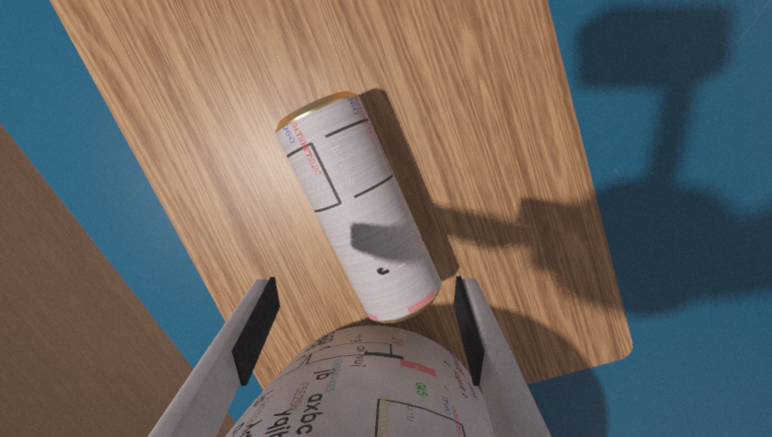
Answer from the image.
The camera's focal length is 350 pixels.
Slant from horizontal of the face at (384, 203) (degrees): 41°
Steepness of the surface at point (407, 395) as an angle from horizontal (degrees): 83°
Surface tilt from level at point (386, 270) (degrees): 6°
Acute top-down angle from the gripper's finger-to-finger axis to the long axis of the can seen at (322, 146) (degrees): 66°
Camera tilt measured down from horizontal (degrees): 75°
